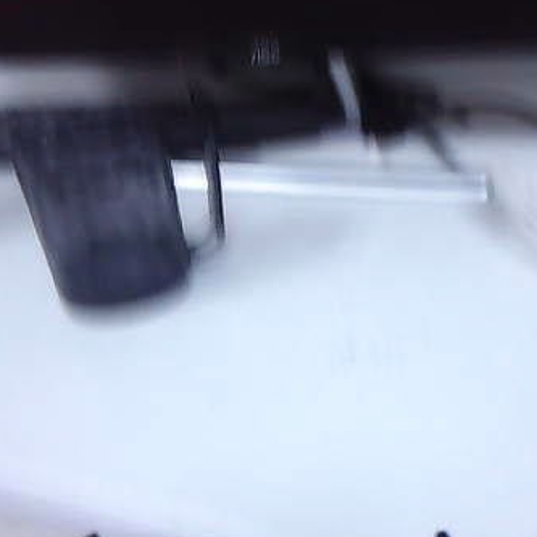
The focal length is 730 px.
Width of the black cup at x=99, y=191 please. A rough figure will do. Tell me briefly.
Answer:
The black cup at x=99, y=191 is roughly 72 millimetres across.
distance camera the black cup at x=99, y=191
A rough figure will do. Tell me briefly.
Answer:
Looking through the camera, the black cup at x=99, y=191 is about 365 millimetres away.
